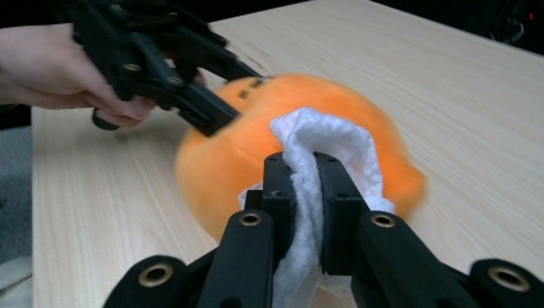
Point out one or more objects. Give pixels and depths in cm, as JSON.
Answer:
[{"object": "white cloth", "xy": [327, 132], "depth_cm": 10.1}]

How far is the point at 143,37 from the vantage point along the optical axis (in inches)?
6.61

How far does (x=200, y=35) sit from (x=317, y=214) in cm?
18.3

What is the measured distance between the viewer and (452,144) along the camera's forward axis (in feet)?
0.837

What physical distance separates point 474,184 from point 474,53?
0.879 feet

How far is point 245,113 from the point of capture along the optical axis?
0.134 metres

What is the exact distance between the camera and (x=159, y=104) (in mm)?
163

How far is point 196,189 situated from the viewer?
0.403ft

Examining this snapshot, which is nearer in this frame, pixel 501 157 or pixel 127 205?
pixel 127 205

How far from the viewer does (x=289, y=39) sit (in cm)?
43.6

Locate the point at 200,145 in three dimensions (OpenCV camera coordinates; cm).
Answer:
(-3.5, -0.4, 13.7)

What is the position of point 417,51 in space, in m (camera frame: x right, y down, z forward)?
(0.210, -0.146, 0.398)

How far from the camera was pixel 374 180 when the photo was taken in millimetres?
106

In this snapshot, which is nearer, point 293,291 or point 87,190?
point 293,291

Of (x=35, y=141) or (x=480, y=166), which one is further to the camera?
(x=35, y=141)

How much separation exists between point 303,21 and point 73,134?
1.309 ft

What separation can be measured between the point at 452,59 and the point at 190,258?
410mm

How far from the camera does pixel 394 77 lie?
34.5cm
